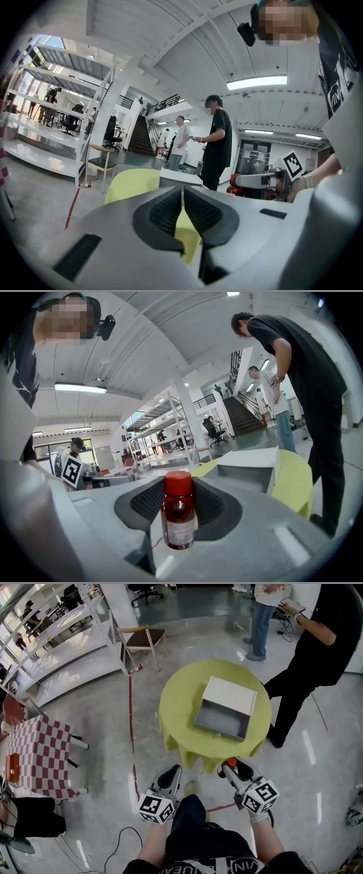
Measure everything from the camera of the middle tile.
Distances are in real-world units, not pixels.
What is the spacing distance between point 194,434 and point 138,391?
2320 millimetres

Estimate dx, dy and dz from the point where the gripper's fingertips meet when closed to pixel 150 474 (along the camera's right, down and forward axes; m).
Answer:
(-0.947, 1.200, 2.374)

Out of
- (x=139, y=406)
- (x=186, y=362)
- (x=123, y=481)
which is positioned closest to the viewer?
(x=123, y=481)

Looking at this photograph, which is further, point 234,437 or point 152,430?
point 234,437

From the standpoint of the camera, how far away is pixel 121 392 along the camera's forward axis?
2.11 metres

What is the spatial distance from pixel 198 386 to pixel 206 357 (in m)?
5.78

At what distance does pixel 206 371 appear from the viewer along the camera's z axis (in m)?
6.26

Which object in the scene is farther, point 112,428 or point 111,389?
point 112,428

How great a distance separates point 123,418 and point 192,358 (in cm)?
368.2

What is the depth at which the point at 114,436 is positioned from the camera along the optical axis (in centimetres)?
473.1

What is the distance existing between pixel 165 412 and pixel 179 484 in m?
2.55

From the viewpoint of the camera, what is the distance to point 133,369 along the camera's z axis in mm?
1614

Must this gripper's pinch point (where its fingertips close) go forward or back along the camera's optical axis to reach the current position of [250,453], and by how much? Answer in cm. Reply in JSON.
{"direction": "forward", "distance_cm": 20.5}

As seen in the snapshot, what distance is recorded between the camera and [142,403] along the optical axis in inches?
113.19

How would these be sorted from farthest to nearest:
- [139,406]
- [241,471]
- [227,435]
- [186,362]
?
[227,435] > [139,406] > [186,362] > [241,471]

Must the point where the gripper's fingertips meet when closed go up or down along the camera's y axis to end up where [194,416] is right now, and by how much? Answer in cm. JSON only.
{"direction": "up", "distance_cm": 48.7}

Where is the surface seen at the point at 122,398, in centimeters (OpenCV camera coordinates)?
(-198.5, -124.5, 247.6)

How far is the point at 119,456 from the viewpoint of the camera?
178.85 inches

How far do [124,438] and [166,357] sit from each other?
18.100ft

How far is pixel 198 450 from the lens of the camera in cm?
142.0

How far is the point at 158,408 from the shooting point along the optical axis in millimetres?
1969

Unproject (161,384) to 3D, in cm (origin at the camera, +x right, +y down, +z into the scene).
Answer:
(-54.9, -151.6, 232.3)

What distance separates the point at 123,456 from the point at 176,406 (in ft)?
14.96

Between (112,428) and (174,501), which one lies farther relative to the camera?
(112,428)

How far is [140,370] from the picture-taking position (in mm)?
1726

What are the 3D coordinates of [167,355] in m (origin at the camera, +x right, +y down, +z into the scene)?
(-0.308, -1.855, 1.560)

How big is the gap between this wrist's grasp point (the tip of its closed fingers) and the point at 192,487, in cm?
2.7
